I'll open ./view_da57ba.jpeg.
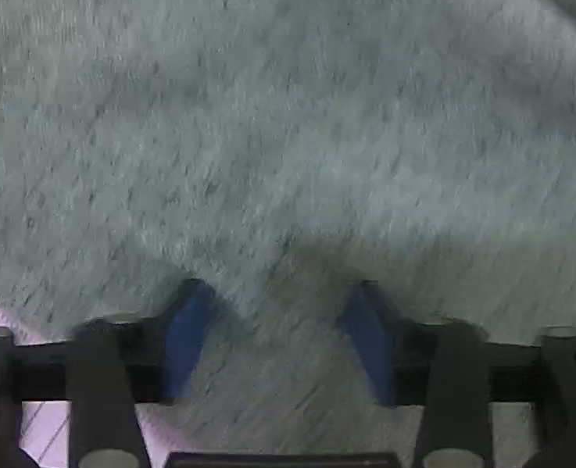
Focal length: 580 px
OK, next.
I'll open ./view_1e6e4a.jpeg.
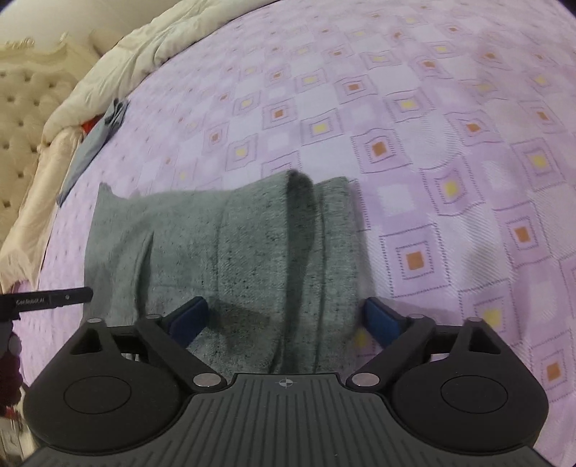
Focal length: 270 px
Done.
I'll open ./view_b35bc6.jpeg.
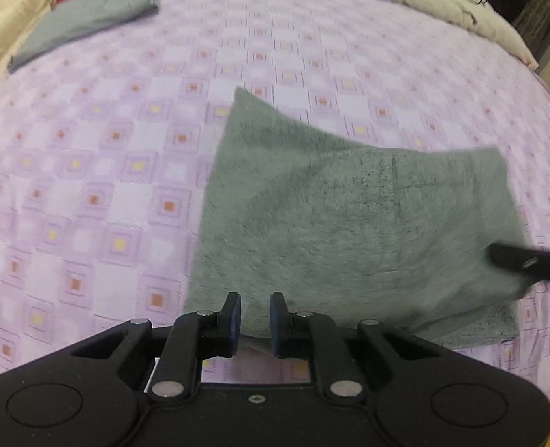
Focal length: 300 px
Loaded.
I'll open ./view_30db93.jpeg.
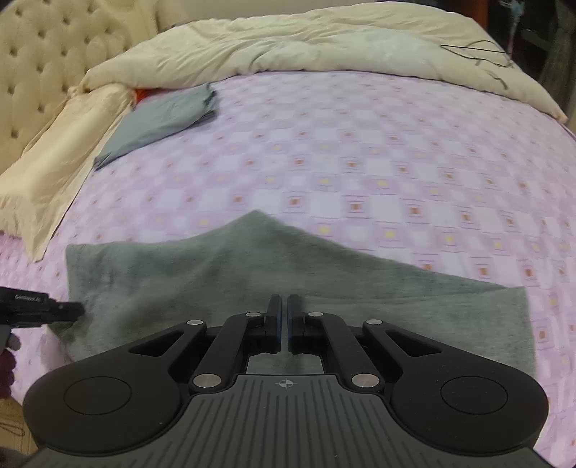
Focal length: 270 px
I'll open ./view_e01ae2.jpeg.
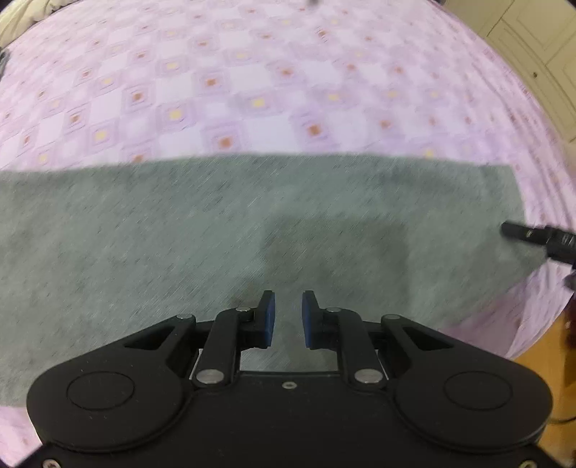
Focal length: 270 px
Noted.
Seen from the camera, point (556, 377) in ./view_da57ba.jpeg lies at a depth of 80 millimetres.
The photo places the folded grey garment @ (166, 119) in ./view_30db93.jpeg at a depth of 507 millimetres.
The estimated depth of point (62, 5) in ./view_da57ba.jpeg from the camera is 137 millimetres.
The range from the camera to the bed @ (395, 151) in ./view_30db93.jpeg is 382 millimetres.
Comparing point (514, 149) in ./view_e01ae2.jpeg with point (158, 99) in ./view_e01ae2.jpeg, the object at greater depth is point (514, 149) in ./view_e01ae2.jpeg.
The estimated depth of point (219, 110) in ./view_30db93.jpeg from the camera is 539 millimetres.
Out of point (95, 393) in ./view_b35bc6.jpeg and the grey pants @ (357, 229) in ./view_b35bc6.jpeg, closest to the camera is point (95, 393) in ./view_b35bc6.jpeg.
